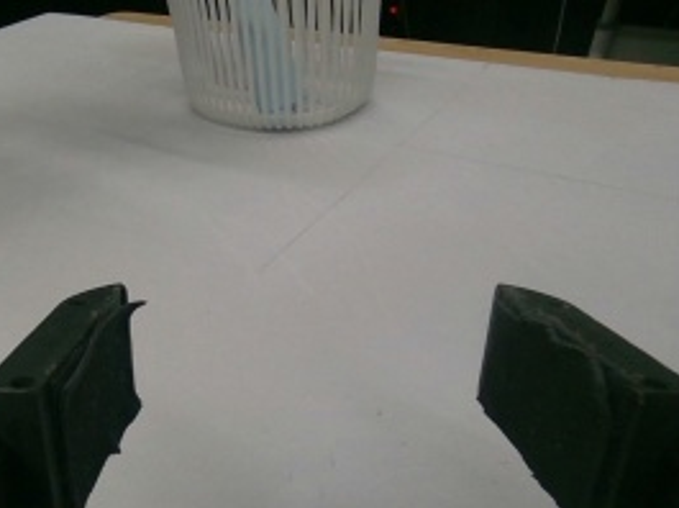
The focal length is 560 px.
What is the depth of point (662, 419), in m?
0.068
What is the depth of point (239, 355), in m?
0.197
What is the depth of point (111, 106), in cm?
39.3
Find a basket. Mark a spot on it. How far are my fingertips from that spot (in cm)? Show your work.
Where the fingertips would meet: at (307, 340), depth ≈ 11.2 cm
Basket: at (278, 65), depth ≈ 30.2 cm
Ahead = object depth − fingertip depth = 30.2 − 11.2 = 19.0 cm
Right of the fingertips ≈ -0.1 cm
Down from the fingertips ≈ -13.8 cm
Distance = √(ahead² + right² + down²) = √(19.0² + (-0.1)² + (-13.8)²) = 23.5 cm
